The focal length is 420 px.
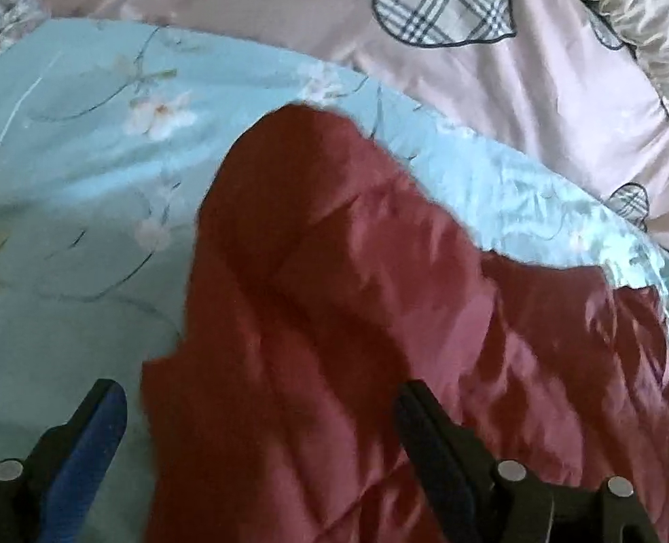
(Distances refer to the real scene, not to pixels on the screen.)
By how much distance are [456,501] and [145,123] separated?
1.166ft

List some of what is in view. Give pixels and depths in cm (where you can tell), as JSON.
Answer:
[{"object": "red quilted jacket", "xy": [347, 371]}, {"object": "pale blue floral quilt", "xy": [21, 208], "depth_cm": 23.0}]

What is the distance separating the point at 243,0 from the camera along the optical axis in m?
0.385

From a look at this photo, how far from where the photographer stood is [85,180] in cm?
26.8

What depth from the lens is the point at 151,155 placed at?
311mm

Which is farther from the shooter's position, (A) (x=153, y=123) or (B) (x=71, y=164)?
(A) (x=153, y=123)

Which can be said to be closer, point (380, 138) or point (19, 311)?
point (19, 311)

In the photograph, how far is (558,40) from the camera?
460 millimetres

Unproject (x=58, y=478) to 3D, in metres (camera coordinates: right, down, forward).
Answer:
(-0.049, 0.039, 0.058)

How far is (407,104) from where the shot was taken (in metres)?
0.494

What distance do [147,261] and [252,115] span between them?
194 millimetres

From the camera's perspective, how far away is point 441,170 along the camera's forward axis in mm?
483

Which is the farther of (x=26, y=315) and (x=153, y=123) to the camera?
(x=153, y=123)

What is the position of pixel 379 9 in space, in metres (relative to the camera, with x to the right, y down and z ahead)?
(0.063, -0.292, 0.407)

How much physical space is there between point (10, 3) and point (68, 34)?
105 millimetres

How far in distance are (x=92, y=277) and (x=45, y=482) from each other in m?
0.206

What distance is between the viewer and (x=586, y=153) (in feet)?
1.962

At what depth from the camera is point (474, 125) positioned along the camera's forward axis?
55.6 centimetres
